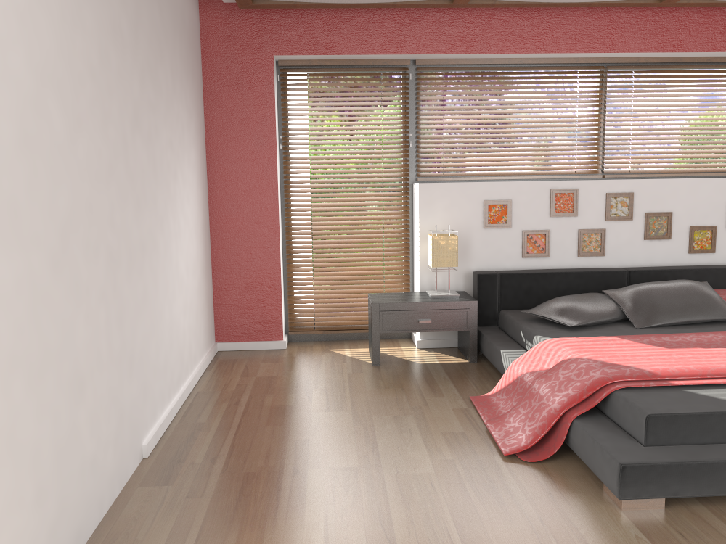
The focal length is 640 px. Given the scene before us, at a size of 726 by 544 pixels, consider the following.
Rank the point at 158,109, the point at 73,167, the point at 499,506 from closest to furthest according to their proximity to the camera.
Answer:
the point at 73,167 < the point at 499,506 < the point at 158,109

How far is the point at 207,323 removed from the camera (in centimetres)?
445

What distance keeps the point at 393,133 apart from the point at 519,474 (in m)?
2.86

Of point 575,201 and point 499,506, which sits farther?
point 575,201

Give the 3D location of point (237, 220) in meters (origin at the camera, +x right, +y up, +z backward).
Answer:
(-0.91, 0.37, -4.63)

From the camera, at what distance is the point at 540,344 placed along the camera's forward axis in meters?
3.55

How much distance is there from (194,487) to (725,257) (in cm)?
412

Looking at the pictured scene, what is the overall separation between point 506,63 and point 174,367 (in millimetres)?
3180

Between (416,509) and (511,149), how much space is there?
320 centimetres

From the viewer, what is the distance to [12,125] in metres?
1.74

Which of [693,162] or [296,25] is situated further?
[693,162]

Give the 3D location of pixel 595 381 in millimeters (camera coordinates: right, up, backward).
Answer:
(1014, -479, -2809)

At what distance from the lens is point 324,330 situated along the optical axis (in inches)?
195

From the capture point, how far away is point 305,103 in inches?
186

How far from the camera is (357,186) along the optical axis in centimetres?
481

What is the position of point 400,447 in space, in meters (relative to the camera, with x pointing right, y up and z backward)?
(0.17, -0.80, -2.94)

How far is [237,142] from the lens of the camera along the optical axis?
4.56 meters

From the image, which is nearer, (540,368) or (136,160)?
(136,160)

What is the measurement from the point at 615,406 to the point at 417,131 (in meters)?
2.73

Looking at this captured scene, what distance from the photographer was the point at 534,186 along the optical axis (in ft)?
15.1

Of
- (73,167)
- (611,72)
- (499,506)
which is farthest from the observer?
(611,72)

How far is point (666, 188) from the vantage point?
4674 millimetres

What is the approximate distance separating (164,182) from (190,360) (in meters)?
1.14
